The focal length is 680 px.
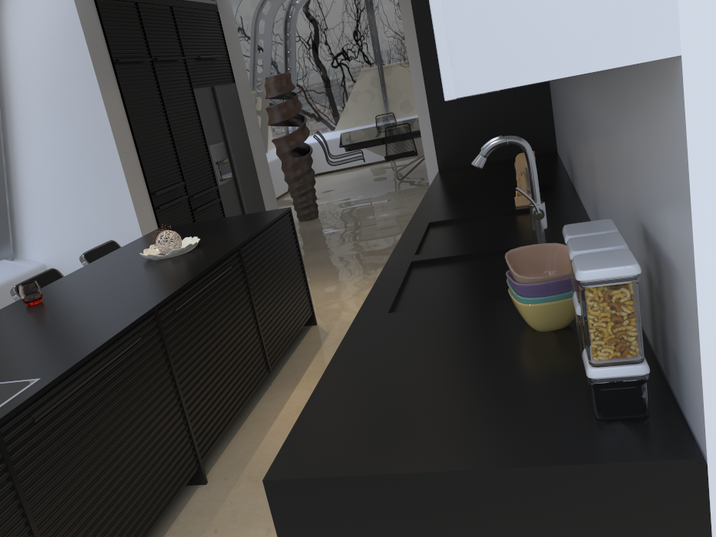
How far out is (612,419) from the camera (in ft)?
4.31

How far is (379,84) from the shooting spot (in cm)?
1275

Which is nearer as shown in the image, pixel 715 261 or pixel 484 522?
pixel 715 261

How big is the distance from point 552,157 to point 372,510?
3.54 metres

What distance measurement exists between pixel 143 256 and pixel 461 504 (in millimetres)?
2856

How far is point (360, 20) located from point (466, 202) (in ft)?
31.3

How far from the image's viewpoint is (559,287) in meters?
1.71

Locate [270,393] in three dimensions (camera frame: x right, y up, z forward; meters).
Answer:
(-0.49, -0.71, 3.84)

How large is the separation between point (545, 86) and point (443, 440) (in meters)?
3.68

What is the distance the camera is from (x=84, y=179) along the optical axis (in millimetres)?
5370

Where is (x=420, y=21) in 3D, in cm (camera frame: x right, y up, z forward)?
(42, 166, 457)

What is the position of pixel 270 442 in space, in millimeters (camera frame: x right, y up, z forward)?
(-424, -843, 3291)

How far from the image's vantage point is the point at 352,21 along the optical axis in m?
12.2

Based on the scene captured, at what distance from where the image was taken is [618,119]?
1.66 metres

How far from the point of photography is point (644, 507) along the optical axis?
121 centimetres

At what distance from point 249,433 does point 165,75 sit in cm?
383

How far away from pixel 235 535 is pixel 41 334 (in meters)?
1.11

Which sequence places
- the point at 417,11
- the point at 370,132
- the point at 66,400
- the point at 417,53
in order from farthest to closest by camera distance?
the point at 370,132
the point at 417,53
the point at 417,11
the point at 66,400

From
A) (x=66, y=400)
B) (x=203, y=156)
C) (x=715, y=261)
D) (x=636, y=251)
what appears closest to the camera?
(x=715, y=261)

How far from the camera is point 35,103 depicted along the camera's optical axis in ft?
17.3

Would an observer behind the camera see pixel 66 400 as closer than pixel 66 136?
Yes

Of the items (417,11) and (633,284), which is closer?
(633,284)

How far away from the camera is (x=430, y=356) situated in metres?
1.78
